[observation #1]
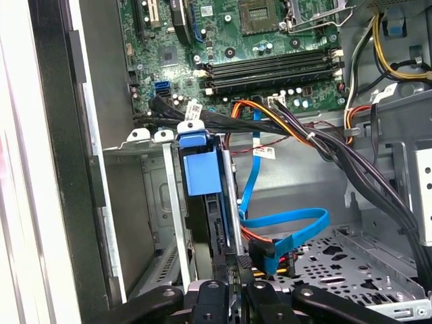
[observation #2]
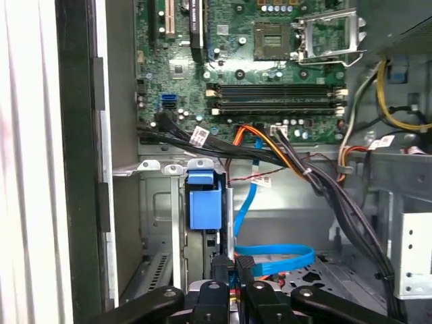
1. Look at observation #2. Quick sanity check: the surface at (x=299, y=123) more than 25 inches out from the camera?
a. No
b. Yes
a. No
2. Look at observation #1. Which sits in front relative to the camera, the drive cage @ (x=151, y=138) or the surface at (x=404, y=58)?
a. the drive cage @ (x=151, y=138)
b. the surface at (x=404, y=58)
a. the drive cage @ (x=151, y=138)
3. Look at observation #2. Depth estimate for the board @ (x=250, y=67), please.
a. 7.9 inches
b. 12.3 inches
b. 12.3 inches
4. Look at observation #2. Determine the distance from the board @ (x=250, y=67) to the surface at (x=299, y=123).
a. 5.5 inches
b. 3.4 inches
b. 3.4 inches
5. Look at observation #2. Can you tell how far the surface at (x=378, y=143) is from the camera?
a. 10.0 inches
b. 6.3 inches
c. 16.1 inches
a. 10.0 inches
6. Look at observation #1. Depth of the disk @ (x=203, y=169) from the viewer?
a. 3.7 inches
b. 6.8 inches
b. 6.8 inches
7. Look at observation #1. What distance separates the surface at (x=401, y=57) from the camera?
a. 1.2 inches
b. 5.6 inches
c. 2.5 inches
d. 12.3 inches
d. 12.3 inches
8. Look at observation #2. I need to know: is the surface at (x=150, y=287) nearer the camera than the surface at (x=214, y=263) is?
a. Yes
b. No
b. No
